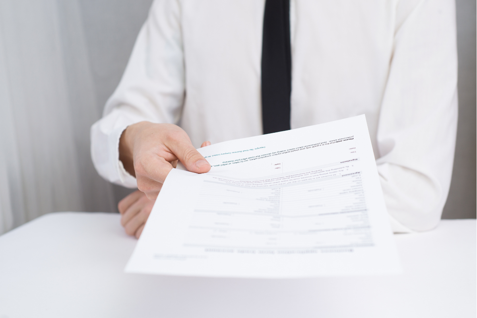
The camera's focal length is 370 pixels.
Prompt: At what distance from the camera does the white paper document appear?
Response: 13.3 inches.

